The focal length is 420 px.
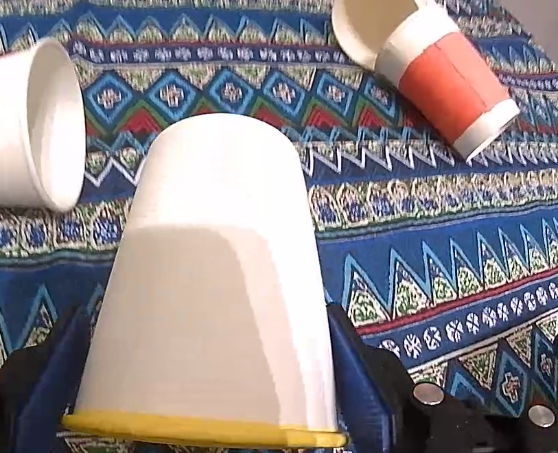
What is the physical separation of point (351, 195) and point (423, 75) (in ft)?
0.323

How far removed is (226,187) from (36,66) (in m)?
0.109

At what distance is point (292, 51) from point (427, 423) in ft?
0.904

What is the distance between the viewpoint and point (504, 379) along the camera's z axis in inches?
7.80

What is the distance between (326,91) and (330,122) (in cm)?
2.9

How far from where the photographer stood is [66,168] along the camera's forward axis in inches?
7.20

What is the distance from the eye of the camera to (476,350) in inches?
7.94

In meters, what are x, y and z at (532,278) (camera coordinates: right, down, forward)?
(0.168, 0.035, 0.241)

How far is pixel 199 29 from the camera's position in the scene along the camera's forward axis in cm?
27.9

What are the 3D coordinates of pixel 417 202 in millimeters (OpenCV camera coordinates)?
(84, -13, 244)

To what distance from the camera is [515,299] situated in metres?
0.228

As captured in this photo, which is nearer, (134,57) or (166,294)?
(166,294)

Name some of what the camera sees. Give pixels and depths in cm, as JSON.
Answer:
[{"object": "patterned blue tablecloth", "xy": [443, 237], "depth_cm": 23.5}, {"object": "orange-sleeved cup", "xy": [443, 86], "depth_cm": 24.7}, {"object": "plain white cup", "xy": [374, 14], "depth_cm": 28.1}]

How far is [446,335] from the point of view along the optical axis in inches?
7.92

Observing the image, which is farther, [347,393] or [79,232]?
[79,232]

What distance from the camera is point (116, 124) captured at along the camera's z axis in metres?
0.213

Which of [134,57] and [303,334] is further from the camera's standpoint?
[134,57]

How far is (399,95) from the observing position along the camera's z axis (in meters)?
0.295
